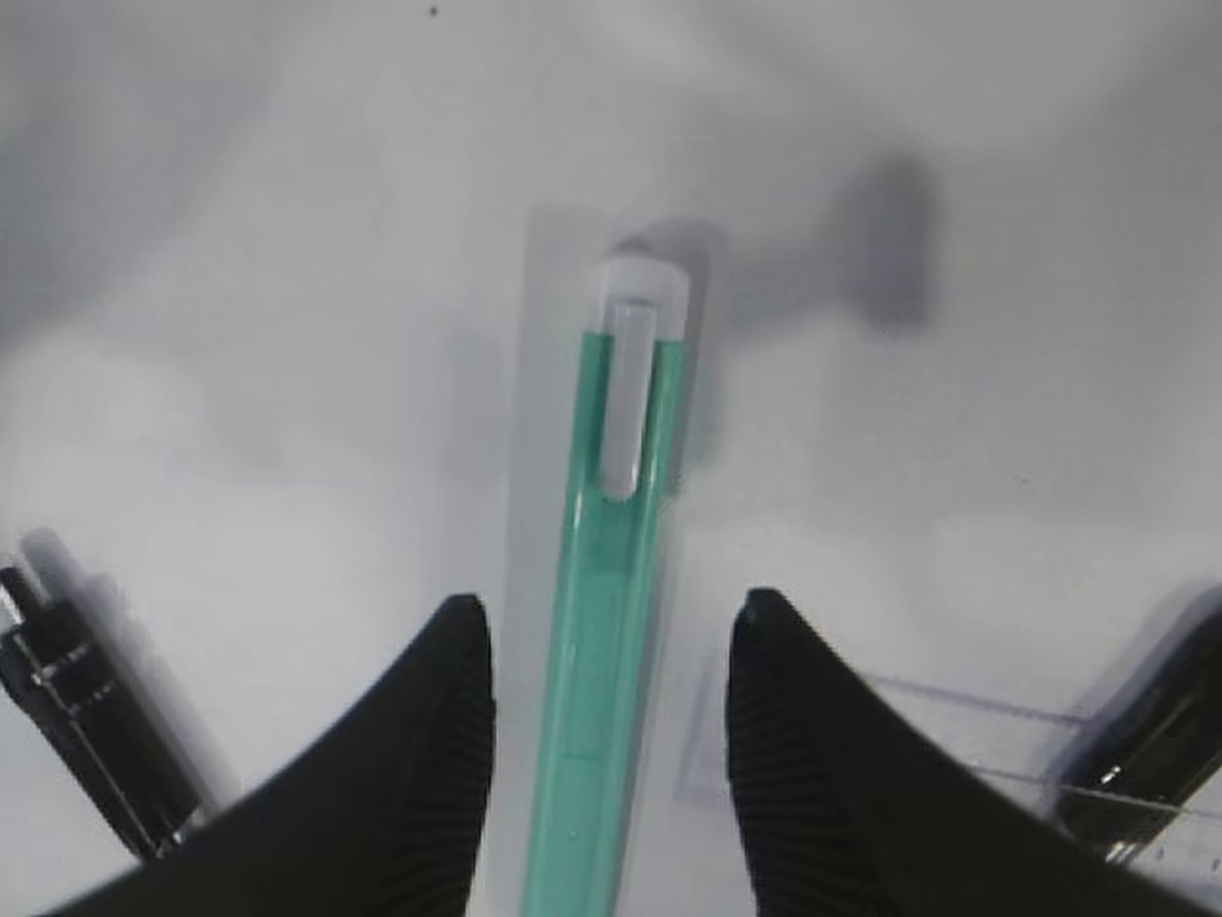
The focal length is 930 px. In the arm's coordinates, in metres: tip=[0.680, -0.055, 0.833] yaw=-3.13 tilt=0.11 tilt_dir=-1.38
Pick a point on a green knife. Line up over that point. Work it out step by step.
Green knife: at (608, 633)
Spot straight below the gripper: (606, 531)
Offset right in the image ≈ 0.000 m
Offset up in the image ≈ -0.018 m
Image right, in the arm's axes = (cos(yaw), sin(yaw)) = (cos(-3.13), sin(-3.13)) = (-1.000, -0.012)
Image up, in the arm's axes = (-sin(yaw), cos(yaw)) = (0.012, -1.000)
Move = offset right × image right + offset up × image up = 0.000 × (-1.000, -0.012) + (-0.018) × (0.012, -1.000) = (0.000, 0.018) m
Target = tip + move = (0.680, -0.055) + (0.000, 0.018) = (0.680, -0.037) m
Distance to move = √(0.000² + 0.018²) = 0.018 m
Lined up already (within 0.02 m)? 0.018 < 0.02, so yes
